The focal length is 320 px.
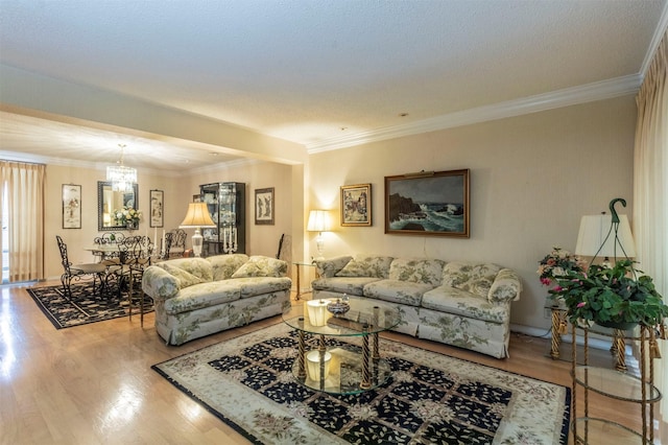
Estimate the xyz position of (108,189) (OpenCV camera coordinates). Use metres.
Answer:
(-5.42, -0.79, 7.66)

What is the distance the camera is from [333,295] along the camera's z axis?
14.3ft

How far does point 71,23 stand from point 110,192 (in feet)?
21.8

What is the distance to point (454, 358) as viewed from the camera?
310 centimetres

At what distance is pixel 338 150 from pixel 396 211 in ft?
4.87

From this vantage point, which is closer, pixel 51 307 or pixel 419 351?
pixel 419 351

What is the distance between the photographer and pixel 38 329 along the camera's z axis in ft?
12.7

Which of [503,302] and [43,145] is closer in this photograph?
[503,302]

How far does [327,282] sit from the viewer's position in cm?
441

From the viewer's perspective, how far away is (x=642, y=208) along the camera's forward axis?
2.70m

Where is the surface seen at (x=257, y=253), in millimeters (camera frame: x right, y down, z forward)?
(-1646, 661, 6848)

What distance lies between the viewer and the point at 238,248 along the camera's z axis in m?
6.82

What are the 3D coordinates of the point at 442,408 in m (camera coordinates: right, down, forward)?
(0.77, 1.33, 2.28)

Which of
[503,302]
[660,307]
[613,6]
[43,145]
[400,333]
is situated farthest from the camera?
[43,145]

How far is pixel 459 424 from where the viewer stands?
2.11 m

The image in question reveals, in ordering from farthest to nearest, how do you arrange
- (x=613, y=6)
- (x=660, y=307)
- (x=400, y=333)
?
1. (x=400, y=333)
2. (x=613, y=6)
3. (x=660, y=307)

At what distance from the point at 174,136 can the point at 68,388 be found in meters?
2.70

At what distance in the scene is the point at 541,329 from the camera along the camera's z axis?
3.64m

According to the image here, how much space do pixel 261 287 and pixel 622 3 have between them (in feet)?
13.7

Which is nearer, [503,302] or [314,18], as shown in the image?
[314,18]

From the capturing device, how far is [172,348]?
337cm

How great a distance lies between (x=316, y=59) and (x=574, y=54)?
213 cm

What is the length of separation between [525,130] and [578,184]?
0.83m
